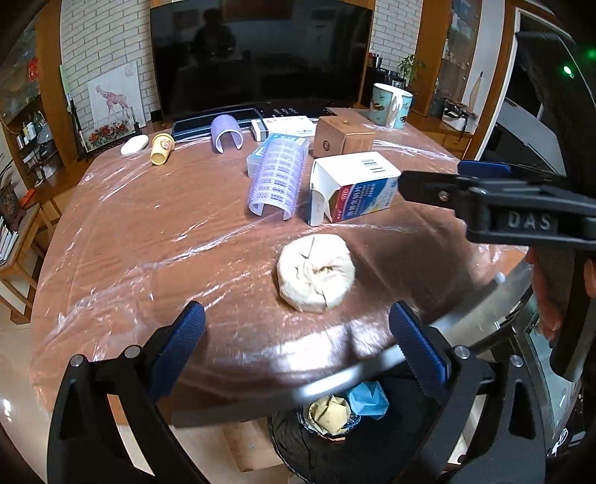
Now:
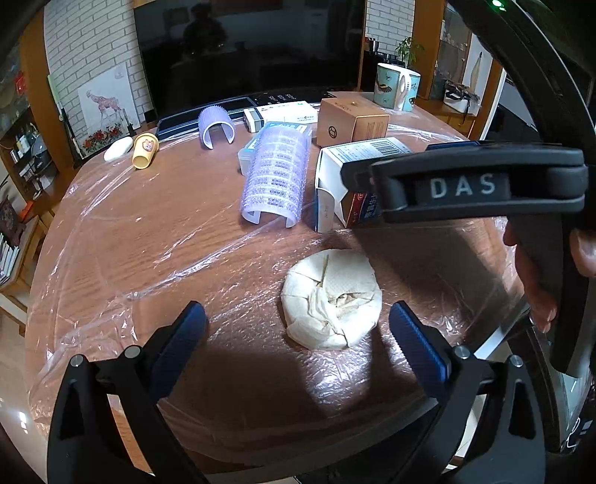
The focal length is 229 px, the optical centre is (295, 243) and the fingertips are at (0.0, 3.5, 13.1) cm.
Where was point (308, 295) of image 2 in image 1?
[297, 265]
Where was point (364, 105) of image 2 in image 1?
[355, 123]
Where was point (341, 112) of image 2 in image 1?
[334, 129]
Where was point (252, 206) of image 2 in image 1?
[257, 200]
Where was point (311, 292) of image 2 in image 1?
[300, 263]
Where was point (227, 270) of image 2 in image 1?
[233, 249]
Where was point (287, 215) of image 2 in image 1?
[285, 208]
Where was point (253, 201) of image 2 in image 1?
[259, 196]
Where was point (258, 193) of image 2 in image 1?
[263, 189]
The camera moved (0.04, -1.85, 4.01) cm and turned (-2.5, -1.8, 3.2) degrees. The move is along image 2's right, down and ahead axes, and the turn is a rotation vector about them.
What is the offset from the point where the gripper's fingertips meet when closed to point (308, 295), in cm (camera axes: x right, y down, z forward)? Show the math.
Match in image 1: (297, 265)
Lens distortion: small
Without the rotation = (297, 265) rotated by (2.5, 1.8, -3.2) degrees = (305, 255)
Parallax in y = 255 − 295 = -40 px
Pixels from centre = 255 − 243 = 12 px
Depth = (focal length × move down − pixels from centre × move ahead) / parallax = (229 × (-1.85) − 12 × 4.01) / (-40) = (-423.65 − 48.12) / (-40) = -471.77 / (-40) = 11.8 cm
Right of the camera = (x − centre x) × depth / focal length = (308 − 295) × 11.8 / 229 = 0.7 cm
Down from the camera = (y − centre y) × depth / focal length = (295 − 243) × 11.8 / 229 = 2.7 cm
Offset = (right, down, depth) − fingertips = (0.7, 2.7, 11.8) − (0.0, 3.5, 13.1) = (0.7, -0.8, -1.3) cm
If I closed now, would that point be between the fingertips? maybe
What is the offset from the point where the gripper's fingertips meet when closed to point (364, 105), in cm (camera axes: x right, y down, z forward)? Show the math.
Match in image 1: (355, 123)
Lens distortion: too large to triangulate
Estimated depth ≈ 19.1 cm
Right of the camera ≈ 6.9 cm
Down from the camera ≈ -13.8 cm
Offset = (right, down, depth) − fingertips = (6.9, -13.8, 19.1) − (0.0, 3.5, 13.1) = (6.9, -17.3, 6.0) cm
If I closed now, would that point be between the fingertips? no
